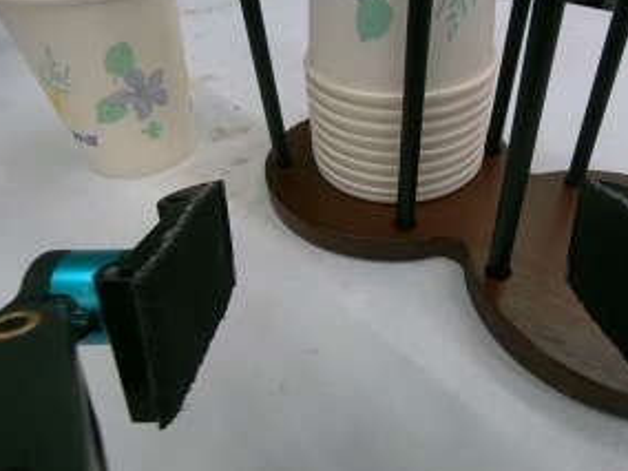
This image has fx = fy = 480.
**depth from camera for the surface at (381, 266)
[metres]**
0.174 m

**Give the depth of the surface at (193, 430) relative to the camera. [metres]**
0.134 m

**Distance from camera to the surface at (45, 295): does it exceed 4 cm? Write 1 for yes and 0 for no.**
1

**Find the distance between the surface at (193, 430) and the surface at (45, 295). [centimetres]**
7.1 cm

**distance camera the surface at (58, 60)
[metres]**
0.190 m

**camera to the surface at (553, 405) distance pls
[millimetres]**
127 mm

